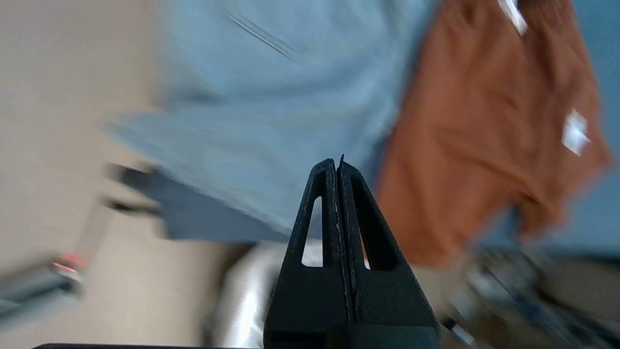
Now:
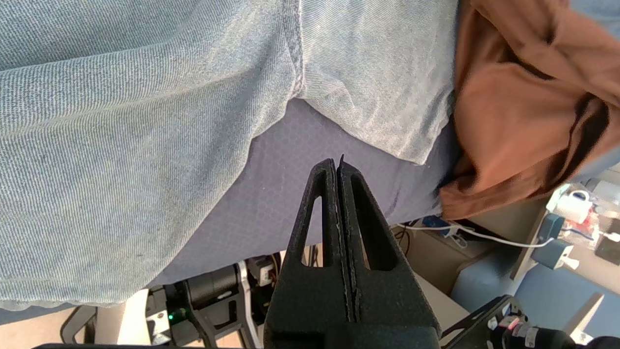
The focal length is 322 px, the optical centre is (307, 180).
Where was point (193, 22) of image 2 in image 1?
[349, 82]
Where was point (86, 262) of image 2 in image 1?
[281, 194]
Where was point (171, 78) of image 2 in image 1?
[337, 104]
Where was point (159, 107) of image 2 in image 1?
[326, 121]
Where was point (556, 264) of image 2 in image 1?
out of view
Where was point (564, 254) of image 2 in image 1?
out of view
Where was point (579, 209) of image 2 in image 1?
out of view
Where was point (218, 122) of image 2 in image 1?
[351, 132]
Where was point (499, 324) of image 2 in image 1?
out of view
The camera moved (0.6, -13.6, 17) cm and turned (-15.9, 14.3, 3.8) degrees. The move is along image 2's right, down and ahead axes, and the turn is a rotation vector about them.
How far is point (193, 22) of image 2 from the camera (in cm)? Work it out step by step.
Match in image 1: (349, 82)
Lens distortion: small
Corrected for the turn = (349, 82) rotated by (15.9, -14.3, -3.8) degrees = (257, -28)
Parallax in x = 257 - 193 = 64 px
Pixels from centre = 257 - 307 = -50 px
Depth = (focal length * move right - pixels from centre * move ahead) / parallax = (322 * 0.6 - (-50) * 17) / 64 = (193.2 - (-850)) / 64 = 1043.2 / 64 = 16.3 cm
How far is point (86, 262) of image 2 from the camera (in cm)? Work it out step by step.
Match in image 1: (281, 194)
Lens distortion: small
Corrected for the turn = (281, 194) rotated by (15.9, -14.3, -3.8) degrees = (192, 106)
Parallax in y = 106 - 262 = -156 px
Pixels from centre = 106 - 180 = -74 px
Depth = (focal length * move down - pixels from centre * move ahead) / parallax = (322 * (-13.6) - (-74) * 17) / (-156) = (-4379.2 - (-1258)) / (-156) = -3121.2 / (-156) = 20.0 cm
